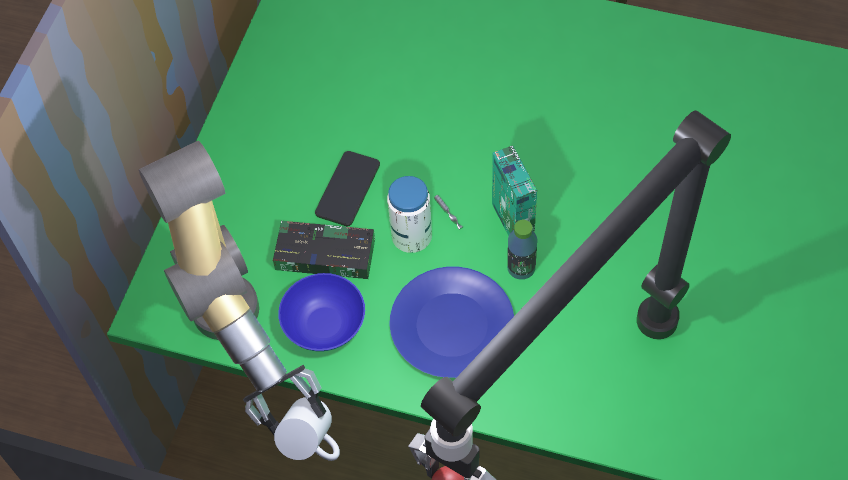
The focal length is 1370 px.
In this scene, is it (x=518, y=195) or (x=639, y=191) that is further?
(x=518, y=195)

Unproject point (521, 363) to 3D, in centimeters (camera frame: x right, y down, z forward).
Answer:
(16.4, 20.7, 230.8)

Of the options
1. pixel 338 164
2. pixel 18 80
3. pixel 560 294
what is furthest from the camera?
pixel 338 164

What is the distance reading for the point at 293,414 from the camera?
2097 millimetres

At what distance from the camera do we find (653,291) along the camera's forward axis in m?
2.214

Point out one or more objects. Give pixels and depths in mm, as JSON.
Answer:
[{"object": "plate", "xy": [447, 319], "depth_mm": 2351}, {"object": "box", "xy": [324, 249], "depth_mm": 2394}]

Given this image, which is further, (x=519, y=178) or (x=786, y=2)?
(x=786, y=2)

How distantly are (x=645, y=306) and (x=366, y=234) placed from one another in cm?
49.7

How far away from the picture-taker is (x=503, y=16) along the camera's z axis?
2.688 meters

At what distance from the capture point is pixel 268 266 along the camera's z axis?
7.945ft

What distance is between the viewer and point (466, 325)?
2344mm

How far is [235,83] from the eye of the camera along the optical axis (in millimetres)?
2629

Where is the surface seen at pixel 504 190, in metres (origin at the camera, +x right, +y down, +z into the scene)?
(0.137, -0.084, 2.341)

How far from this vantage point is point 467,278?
7.805 feet

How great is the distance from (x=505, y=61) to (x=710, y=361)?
716mm

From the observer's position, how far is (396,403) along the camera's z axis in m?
2.280

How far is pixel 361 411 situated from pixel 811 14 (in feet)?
5.280

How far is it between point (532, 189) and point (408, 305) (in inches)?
11.60
